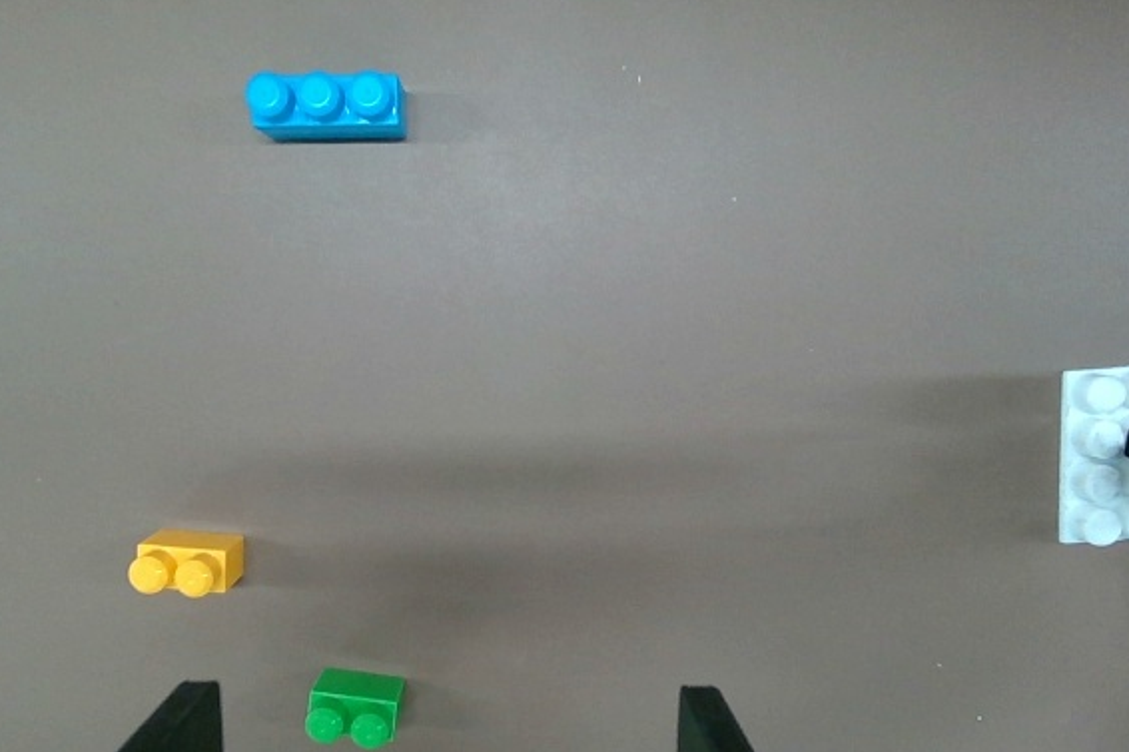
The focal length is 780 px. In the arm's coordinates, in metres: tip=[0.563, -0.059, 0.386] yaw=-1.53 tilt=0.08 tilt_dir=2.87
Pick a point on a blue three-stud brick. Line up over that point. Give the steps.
Blue three-stud brick: pixel (318, 106)
Going straight down, the gripper lands at: (502, 405)
Gap right in the image ≈ -0.110 m
Gap up in the image ≈ 0.199 m
Image right, in the arm's axes = (cos(yaw), sin(yaw)) = (cos(-1.53), sin(-1.53)) = (0.041, -0.999)
Image up, in the arm's axes = (-sin(yaw), cos(yaw)) = (0.999, 0.041)
Move = gap right * image right + gap up * image up = -0.110 * (0.041, -0.999) + 0.199 * (0.999, 0.041) = (0.194, 0.118) m
Goal = tip + move = (0.563, -0.059) + (0.194, 0.118) = (0.757, 0.059) m
Distance to move = sqrt(0.194^2 + 0.118^2) = 0.227 m
Lined up already (within 0.02 m)? 0.227 >= 0.02, so no
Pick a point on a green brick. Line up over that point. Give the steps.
Green brick: pixel (352, 705)
Going straight down, the gripper lands at: (502, 405)
Gap right in the image ≈ -0.109 m
Gap up in the image ≈ -0.206 m
Image right, in the arm's axes = (cos(yaw), sin(yaw)) = (cos(-1.53), sin(-1.53)) = (0.041, -0.999)
Image up, in the arm's axes = (-sin(yaw), cos(yaw)) = (0.999, 0.041)
Move = gap right * image right + gap up * image up = -0.109 * (0.041, -0.999) + (-0.206) * (0.999, 0.041) = (-0.210, 0.100) m
Goal = tip + move = (0.563, -0.059) + (-0.210, 0.100) = (0.353, 0.041) m
Distance to move = sqrt((-0.210)^2 + 0.100^2) = 0.233 m
Lined up already (within 0.02 m)? 0.233 >= 0.02, so no
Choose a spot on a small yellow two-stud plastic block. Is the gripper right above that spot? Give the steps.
Small yellow two-stud plastic block: pixel (192, 561)
Going straight down, the gripper lands at: (502, 405)
Gap right in the image ≈ -0.211 m
Gap up in the image ≈ -0.095 m
Image right, in the arm's axes = (cos(yaw), sin(yaw)) = (cos(-1.53), sin(-1.53)) = (0.041, -0.999)
Image up, in the arm's axes = (-sin(yaw), cos(yaw)) = (0.999, 0.041)
Move = gap right * image right + gap up * image up = -0.211 * (0.041, -0.999) + (-0.095) * (0.999, 0.041) = (-0.104, 0.207) m
Goal = tip + move = (0.563, -0.059) + (-0.104, 0.207) = (0.459, 0.148) m
Distance to move = sqrt((-0.104)^2 + 0.207^2) = 0.232 m
Lined up (within 0.02 m)? 0.232 >= 0.02, so no
